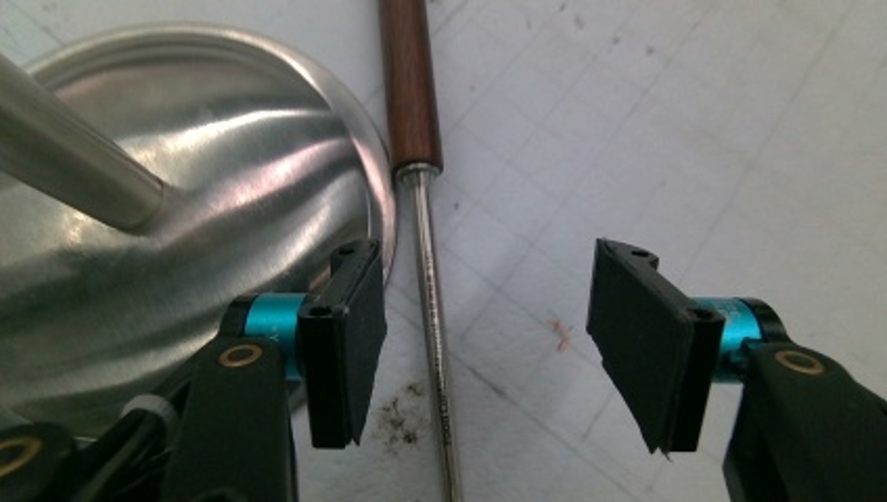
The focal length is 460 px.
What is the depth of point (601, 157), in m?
0.166
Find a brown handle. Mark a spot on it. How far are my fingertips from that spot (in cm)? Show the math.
Where the fingertips would meet: at (482, 281), depth: about 11.4 cm
Brown handle: at (415, 130), depth: about 14.6 cm
Forward = object depth - fingertip depth = 14.6 - 11.4 = 3.2 cm
Right of the fingertips: about -1.9 cm
Down from the fingertips: about -4.6 cm
Straight-line distance = sqrt(forward^2 + right^2 + down^2) = sqrt(3.2^2 + (-1.9)^2 + (-4.6)^2) = 5.9 cm
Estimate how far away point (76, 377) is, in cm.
12.7
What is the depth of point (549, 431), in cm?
14.0
